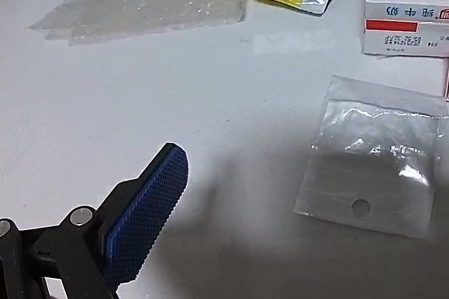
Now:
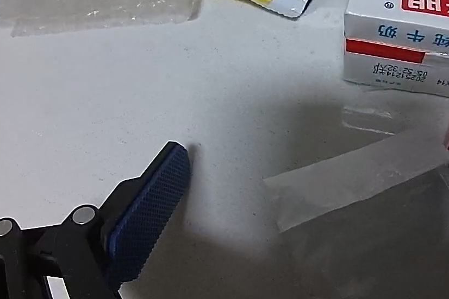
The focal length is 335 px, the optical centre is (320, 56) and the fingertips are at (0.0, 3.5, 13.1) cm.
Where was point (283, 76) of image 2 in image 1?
[318, 55]
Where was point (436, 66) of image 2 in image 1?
[425, 32]
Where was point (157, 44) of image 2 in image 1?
[219, 39]
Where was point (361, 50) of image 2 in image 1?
[376, 27]
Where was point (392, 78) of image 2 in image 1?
[398, 46]
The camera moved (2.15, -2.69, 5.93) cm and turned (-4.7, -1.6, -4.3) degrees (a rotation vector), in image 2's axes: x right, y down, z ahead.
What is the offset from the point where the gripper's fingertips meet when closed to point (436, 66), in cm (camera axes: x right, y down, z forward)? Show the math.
Match in image 1: (425, 32)
Lens distortion: small
Corrected for the turn = (425, 32) rotated by (4.7, 1.6, 4.3) degrees = (439, 12)
Parallax in y = 12 − 66 = -54 px
Pixels from centre = 12 − 56 = -44 px
Depth = (focal length × move down − pixels from centre × move ahead) ÷ parallax = (335 × (-2.69) − (-44) × 5.93) ÷ (-54) = (-901.15 − (-260.92)) ÷ (-54) = -640.23 ÷ (-54) = 11.9 cm
Right of the camera ≈ 4.3 cm
Down from the camera ≈ 0.4 cm
From the fingertips = (right, down, depth) − fingertips = (4.3, 0.4, 11.9) − (0.0, 3.5, 13.1) = (4.3, -3.1, -1.2) cm
Would the fingertips close on that exact spot? no
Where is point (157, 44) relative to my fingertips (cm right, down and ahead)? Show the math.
Match in image 1: (219, 39)
Lens distortion: too large to triangulate
Depth by eye ≈ 15.0 cm
Right of the camera ≈ -8.0 cm
Down from the camera ≈ -0.6 cm
From the fingertips = (right, down, depth) − fingertips = (-8.0, -0.6, 15.0) − (0.0, 3.5, 13.1) = (-8.0, -4.1, 1.9) cm
Would the fingertips close on that exact spot? no
